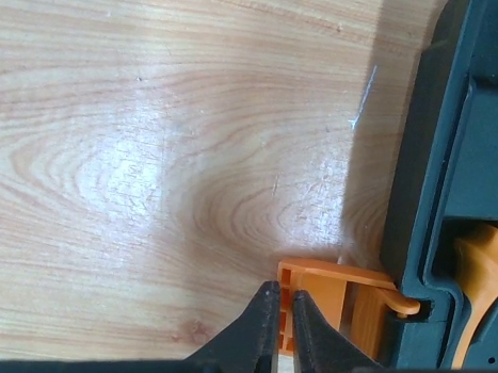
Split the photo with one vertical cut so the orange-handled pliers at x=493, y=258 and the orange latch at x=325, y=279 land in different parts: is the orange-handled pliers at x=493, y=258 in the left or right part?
right
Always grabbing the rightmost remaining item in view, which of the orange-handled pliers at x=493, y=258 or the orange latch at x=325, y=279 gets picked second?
the orange latch
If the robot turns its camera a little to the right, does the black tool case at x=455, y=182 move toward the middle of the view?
yes
